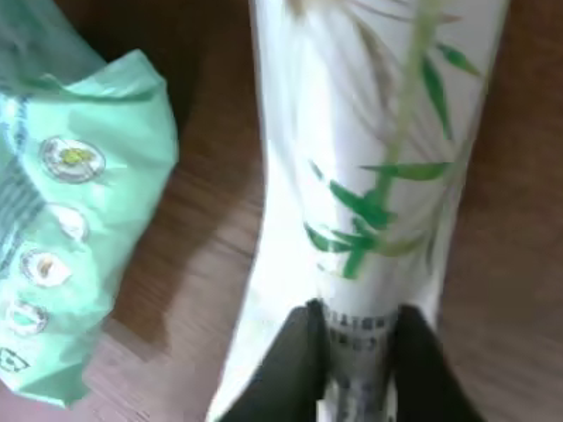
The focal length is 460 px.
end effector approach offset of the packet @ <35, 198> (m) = 0.031
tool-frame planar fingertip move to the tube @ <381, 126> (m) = right: 0.006, up: 0.046
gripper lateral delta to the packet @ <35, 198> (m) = left: 0.081
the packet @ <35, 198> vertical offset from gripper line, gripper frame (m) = up: 0.015
